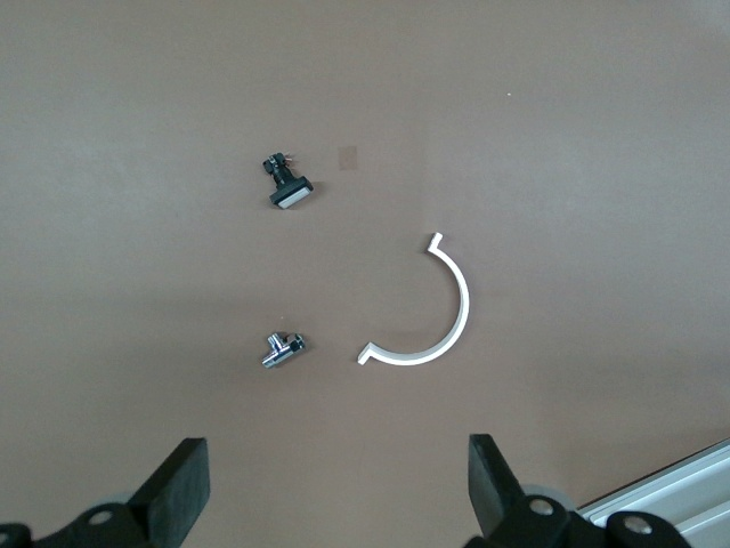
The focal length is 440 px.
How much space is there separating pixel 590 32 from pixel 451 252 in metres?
0.32

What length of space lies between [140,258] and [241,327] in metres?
0.16

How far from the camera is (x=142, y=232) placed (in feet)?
1.90

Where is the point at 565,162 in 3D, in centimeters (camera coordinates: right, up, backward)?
(24.8, 14.6, -55.4)

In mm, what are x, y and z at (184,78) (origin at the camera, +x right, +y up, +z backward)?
(-234, 254, -556)

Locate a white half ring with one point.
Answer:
(459,323)

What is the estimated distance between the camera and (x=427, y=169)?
1.837 feet

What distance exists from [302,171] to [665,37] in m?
0.47

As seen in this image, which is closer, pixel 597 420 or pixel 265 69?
pixel 265 69

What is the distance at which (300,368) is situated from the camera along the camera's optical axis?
59.2 centimetres

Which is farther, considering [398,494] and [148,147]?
[398,494]

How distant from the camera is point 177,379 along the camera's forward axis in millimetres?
599

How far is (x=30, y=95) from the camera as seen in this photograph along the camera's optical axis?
1.850ft

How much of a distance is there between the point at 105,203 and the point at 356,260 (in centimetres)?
33.8

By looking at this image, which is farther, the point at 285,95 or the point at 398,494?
the point at 398,494

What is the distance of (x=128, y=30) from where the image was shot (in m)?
0.55

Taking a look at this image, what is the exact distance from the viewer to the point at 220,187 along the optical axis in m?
0.57

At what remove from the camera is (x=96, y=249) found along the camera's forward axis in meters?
0.58
